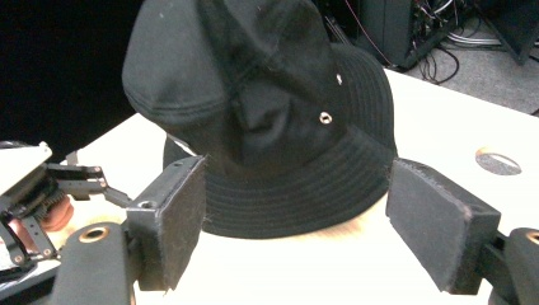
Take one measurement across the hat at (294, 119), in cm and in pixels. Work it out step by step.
Actual size: about 21.0 cm
Opposite edges: (150, 119), (392, 119)
Size in the image = 392 - 150 = 242 px
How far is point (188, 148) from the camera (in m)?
0.218
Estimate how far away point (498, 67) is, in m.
1.301
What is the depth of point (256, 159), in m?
0.214
